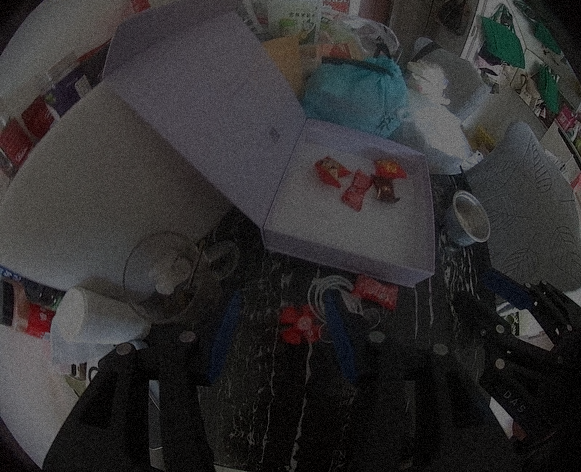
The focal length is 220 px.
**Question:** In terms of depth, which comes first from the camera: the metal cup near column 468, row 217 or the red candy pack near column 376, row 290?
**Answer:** the red candy pack

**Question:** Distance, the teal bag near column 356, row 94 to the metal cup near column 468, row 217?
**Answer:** about 29.6 centimeters

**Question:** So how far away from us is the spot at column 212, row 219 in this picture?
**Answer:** about 30.1 centimeters

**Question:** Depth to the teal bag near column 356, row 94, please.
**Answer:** about 27.1 centimeters

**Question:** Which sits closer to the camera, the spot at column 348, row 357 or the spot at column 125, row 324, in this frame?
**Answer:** the spot at column 348, row 357

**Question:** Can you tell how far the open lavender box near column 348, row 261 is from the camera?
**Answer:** about 26.2 centimeters

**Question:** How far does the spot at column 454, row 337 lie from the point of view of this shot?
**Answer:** about 24.5 centimeters

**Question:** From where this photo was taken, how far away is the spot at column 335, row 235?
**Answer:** about 30.8 centimeters

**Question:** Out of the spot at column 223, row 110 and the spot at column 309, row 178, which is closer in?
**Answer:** the spot at column 223, row 110

